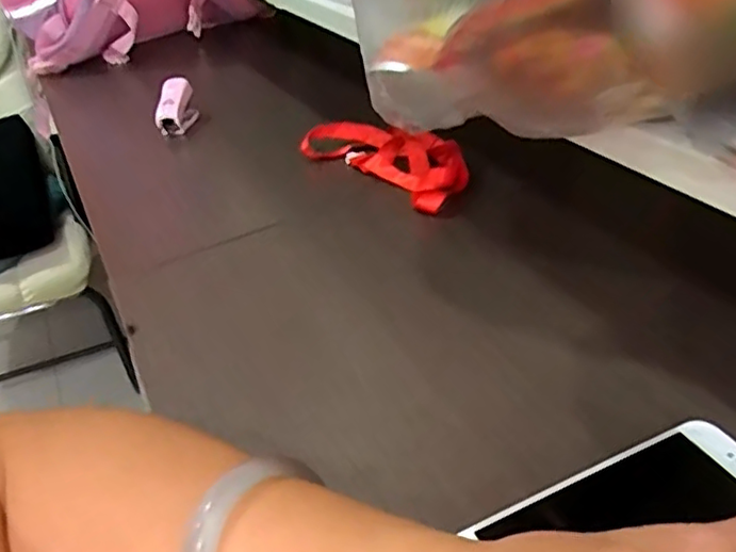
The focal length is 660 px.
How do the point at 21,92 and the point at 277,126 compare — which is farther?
the point at 21,92

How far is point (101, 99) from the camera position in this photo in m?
0.917

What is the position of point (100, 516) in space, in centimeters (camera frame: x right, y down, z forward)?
(-9.4, 8.5, 22.9)

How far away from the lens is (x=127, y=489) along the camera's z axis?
9.23 inches

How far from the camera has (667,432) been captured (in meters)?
0.291

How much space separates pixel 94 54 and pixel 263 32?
23.2 centimetres

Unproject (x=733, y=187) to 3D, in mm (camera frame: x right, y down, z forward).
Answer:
(115, -28, 211)

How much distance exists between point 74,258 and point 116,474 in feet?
3.838

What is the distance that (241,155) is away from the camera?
0.727 meters

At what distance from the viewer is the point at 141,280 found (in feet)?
1.524

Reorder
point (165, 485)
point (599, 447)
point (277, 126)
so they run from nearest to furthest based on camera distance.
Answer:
point (165, 485)
point (599, 447)
point (277, 126)

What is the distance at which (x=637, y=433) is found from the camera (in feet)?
0.952

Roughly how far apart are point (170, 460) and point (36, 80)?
32.42 inches

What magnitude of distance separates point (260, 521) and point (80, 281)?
124.9 centimetres

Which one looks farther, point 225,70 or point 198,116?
point 225,70

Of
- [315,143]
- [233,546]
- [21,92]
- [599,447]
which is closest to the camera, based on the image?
[233,546]

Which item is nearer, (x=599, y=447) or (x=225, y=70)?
(x=599, y=447)

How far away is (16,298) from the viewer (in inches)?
50.44

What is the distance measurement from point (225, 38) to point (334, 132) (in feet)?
1.583

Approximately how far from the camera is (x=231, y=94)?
0.758m

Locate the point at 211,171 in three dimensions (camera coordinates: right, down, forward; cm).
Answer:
(-17.1, -11.4, 70.9)

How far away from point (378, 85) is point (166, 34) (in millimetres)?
814

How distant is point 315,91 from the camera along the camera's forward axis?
0.937 meters
